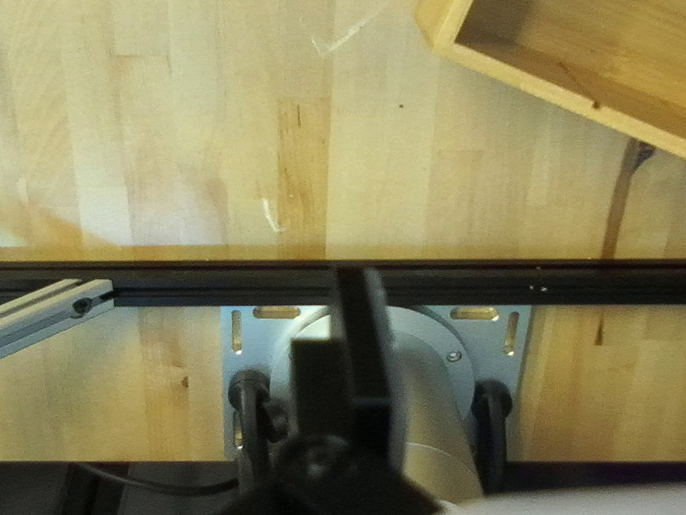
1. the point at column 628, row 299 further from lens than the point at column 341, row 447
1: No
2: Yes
2
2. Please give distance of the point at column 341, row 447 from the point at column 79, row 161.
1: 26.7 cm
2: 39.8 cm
2
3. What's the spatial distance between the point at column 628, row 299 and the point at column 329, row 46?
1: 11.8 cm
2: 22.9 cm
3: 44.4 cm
2
